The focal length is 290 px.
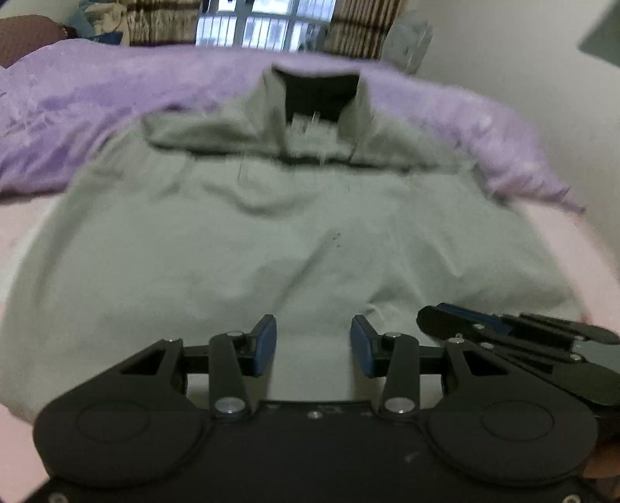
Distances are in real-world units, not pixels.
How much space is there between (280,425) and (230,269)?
0.15 meters

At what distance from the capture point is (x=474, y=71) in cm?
131.3

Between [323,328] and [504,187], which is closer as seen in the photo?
[323,328]

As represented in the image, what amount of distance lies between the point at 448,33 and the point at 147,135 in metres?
2.12

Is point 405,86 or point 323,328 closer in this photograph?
point 323,328

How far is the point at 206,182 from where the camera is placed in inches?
10.18

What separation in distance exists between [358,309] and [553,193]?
587 mm

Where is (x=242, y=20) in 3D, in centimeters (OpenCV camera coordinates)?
(-82.4, -258.7, 239.9)

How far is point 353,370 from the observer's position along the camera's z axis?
0.520 ft

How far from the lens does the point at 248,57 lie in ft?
1.56

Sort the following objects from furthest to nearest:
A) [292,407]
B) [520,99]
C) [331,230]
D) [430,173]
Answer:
[520,99]
[430,173]
[331,230]
[292,407]

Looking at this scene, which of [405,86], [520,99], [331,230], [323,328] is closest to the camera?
[323,328]

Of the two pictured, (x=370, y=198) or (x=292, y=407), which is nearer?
(x=292, y=407)

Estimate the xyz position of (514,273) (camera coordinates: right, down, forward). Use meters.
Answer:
(0.198, 0.026, 0.232)

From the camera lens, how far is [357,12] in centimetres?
161.7

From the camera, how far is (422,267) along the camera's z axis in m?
0.23

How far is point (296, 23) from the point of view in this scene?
2.53m

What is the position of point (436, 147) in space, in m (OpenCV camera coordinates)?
(0.174, -0.143, 0.365)

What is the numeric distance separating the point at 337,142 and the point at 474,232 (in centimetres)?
19.6

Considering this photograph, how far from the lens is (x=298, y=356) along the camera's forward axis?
6.29 inches

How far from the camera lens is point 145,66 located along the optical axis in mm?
405

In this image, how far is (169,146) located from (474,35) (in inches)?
77.16

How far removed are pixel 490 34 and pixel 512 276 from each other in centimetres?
180.5
